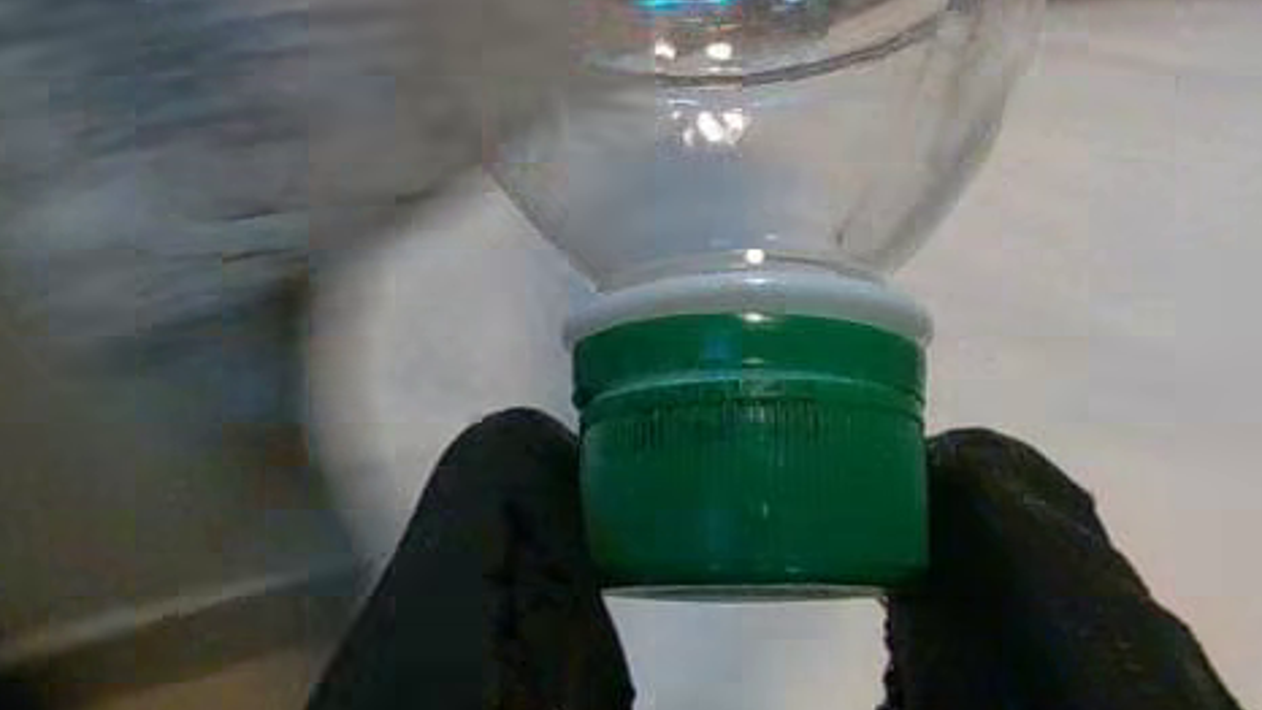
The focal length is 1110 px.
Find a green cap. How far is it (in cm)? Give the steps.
Pixel: (746, 453)
Opposite edges: (580, 449), (924, 449)
Size in the image = 924 - 580 = 344 px
Real size: about 2.5 cm
Distance from the camera = focal length * real size / size in the image = 1110 * 2.5 / 344 = 8.1 cm
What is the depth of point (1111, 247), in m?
0.266
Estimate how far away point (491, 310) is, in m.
0.270
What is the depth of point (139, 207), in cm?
26.6
